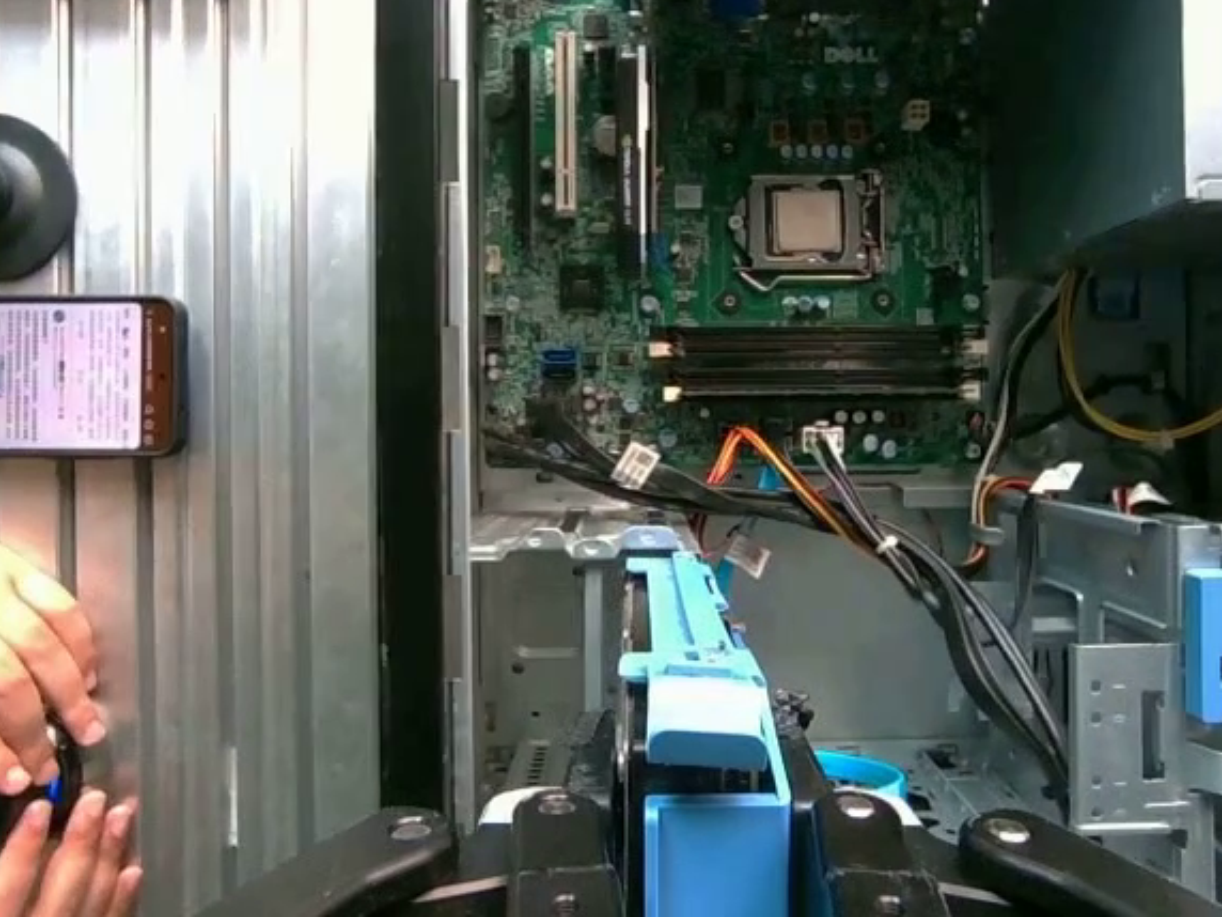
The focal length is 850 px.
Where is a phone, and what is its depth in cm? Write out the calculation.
Position in the image: (63, 377)
Edge pixels: (71, 298), (71, 456)
Span in the image = 456 − 298 = 158 px
True span ≈ 7.8 cm
Depth = focal length × true span ÷ span in the image = 850 × 7.8 ÷ 158 = 42.0 cm
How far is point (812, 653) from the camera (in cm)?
42.9
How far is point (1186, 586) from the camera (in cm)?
26.3
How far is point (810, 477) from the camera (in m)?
0.403
